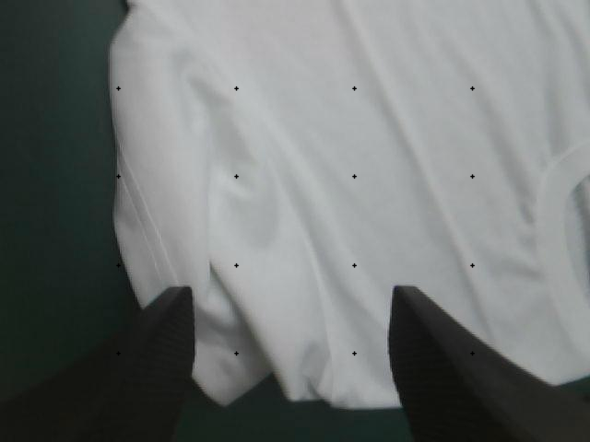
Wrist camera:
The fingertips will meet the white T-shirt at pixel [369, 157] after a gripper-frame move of 1.8 in to the right, 0.0 in up and 6.2 in forward.
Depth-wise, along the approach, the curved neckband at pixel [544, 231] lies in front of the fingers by 6.6 in.
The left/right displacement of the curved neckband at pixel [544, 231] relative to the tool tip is 6.4 in to the right.
